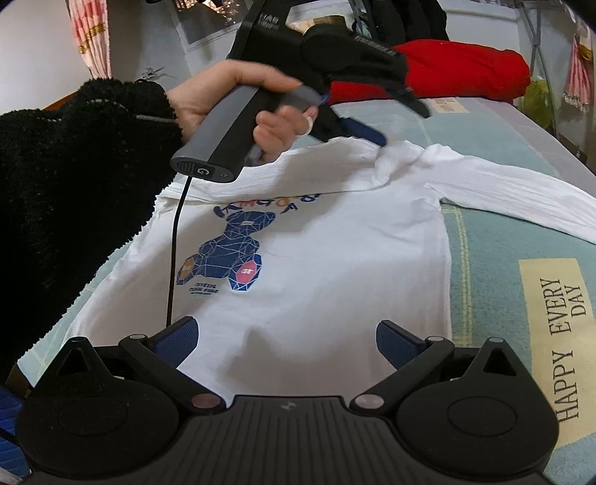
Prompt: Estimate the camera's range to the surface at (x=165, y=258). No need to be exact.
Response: 32 centimeters.

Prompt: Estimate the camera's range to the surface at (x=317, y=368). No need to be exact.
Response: 17 centimeters.

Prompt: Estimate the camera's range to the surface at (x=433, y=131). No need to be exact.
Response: 40 centimeters.

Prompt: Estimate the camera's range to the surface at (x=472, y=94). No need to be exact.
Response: 50 centimeters.

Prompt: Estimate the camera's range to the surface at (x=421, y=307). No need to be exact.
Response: 18 centimeters.

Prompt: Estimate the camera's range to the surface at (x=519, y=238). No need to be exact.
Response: 19 centimeters.

